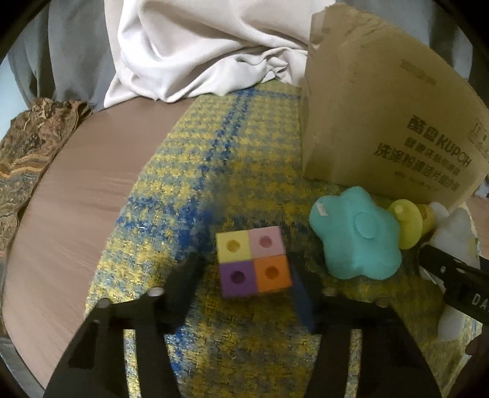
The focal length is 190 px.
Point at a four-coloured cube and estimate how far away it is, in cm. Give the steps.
Pixel: (252, 259)
Edge pixels: (219, 266), (286, 257)
Size in the image = sqrt((286 - 219)**2 + (266 - 257)**2) = 68 px
Physical size ~ 3.9 cm
Depth = focal length * physical size / size in the image = 190 * 3.9 / 68 = 10.9 cm
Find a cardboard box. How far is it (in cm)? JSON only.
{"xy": [391, 122], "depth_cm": 9.3}
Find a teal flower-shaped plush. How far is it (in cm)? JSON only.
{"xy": [359, 234], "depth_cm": 10.9}
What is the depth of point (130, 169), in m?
0.18
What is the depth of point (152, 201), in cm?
15.3
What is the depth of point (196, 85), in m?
0.27
